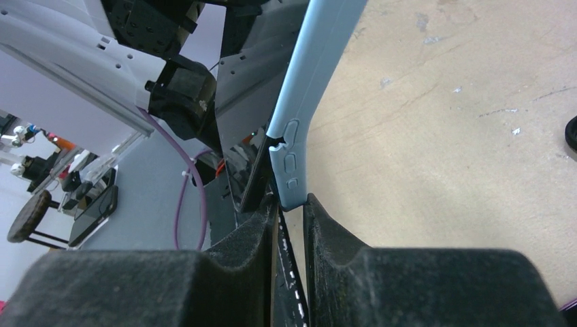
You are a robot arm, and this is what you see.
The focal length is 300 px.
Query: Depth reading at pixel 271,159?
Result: 4.2 inches
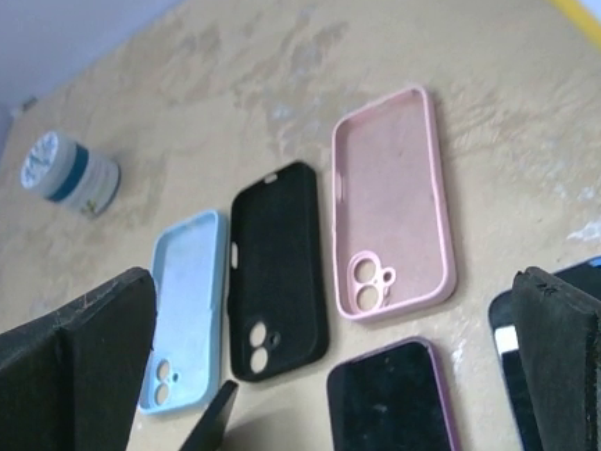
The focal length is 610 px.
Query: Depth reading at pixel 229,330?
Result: 17.0 inches
